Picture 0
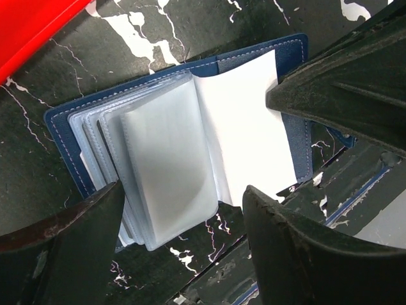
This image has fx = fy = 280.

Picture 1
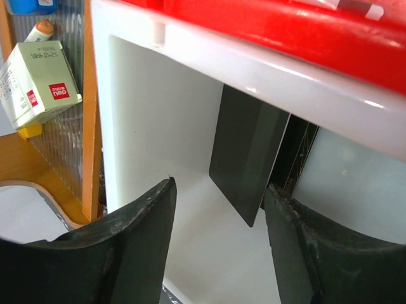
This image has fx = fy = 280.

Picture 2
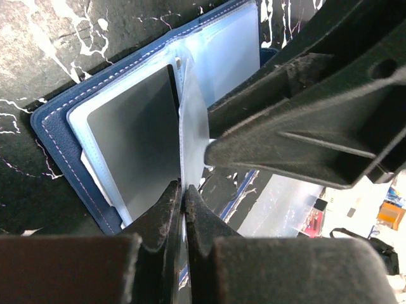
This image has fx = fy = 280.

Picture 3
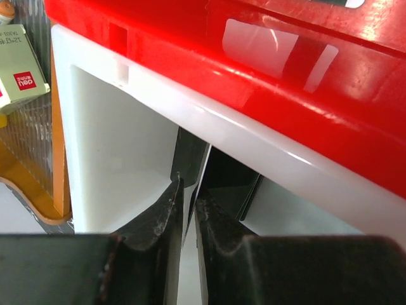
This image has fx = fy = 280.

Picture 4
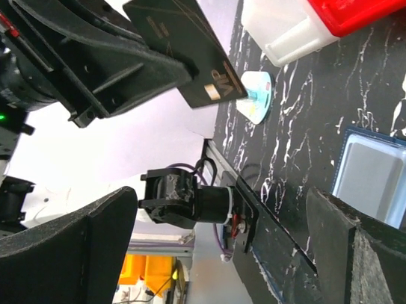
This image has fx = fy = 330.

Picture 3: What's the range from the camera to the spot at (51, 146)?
The camera's distance to the spot at (51, 146) comes out to 285 mm.
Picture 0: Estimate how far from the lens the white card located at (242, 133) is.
In camera coordinates, the white card located at (242, 133) has a depth of 169 mm.
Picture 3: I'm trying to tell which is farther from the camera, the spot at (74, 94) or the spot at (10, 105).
Of the pair the spot at (74, 94) and the spot at (10, 105), the one farther out is the spot at (10, 105).
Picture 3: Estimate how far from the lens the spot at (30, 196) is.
The distance from the camera to the spot at (30, 196) is 316 mm.
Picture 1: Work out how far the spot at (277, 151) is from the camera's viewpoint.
The camera sees the spot at (277, 151) at a depth of 143 mm.
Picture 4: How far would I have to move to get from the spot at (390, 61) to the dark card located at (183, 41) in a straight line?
The dark card located at (183, 41) lies at a distance from the spot at (390, 61) of about 155 mm.
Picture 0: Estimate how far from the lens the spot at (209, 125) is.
In camera coordinates, the spot at (209, 125) has a depth of 164 mm.
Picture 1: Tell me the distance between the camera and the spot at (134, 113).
In camera coordinates, the spot at (134, 113) has a depth of 117 mm.
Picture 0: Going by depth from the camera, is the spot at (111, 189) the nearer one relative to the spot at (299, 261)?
No
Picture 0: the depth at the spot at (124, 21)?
The range from the camera to the spot at (124, 21) is 141 mm.
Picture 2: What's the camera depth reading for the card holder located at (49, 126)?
The estimated depth of the card holder located at (49, 126) from the camera is 105 mm.
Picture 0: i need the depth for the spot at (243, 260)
The spot at (243, 260) is at a depth of 259 mm.
